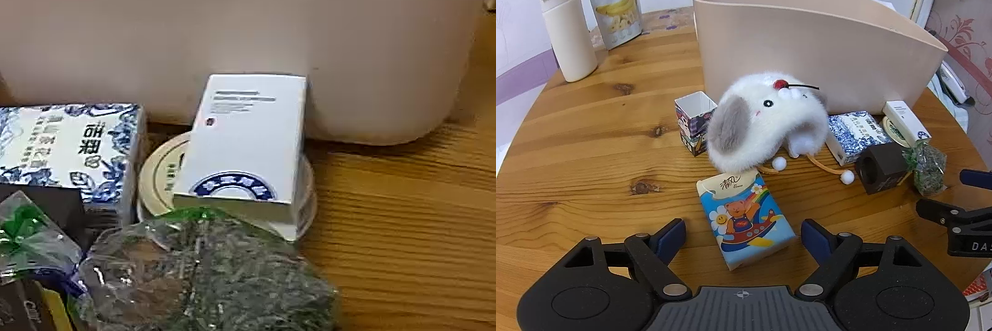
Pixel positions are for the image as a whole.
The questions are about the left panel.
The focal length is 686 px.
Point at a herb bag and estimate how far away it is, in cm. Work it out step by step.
Location: (212, 330)
Opposite edges: (86, 328), (339, 324)
Span in the image = √((339 − 86)² + (328 − 324)²) = 253 px
Real span ≈ 5.9 cm
Depth = focal length × real span / span in the image = 686 × 5.9 / 253 = 16.0 cm
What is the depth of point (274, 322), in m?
0.153
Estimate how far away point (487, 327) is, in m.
0.195
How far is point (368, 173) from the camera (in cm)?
23.9
